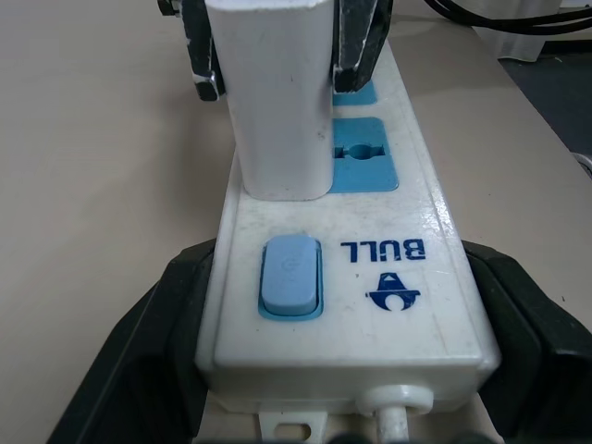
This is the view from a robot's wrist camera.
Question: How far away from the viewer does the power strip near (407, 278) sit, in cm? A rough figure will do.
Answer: 8

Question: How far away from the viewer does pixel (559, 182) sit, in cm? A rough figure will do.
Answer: 14

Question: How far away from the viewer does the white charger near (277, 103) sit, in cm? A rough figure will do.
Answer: 7

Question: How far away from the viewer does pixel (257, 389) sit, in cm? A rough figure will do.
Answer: 7

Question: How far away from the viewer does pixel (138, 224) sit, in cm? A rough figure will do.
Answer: 13

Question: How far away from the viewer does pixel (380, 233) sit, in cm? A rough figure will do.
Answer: 8

